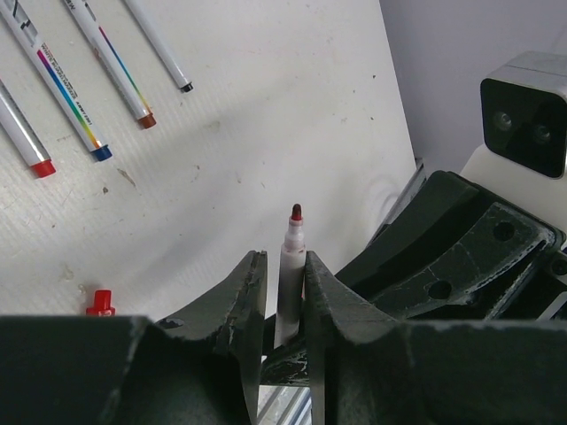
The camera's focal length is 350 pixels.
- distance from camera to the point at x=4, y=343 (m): 0.032
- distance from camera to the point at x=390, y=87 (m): 0.548
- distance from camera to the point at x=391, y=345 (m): 0.036
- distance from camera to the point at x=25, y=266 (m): 0.181
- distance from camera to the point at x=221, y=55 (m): 0.285
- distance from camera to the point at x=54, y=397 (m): 0.029
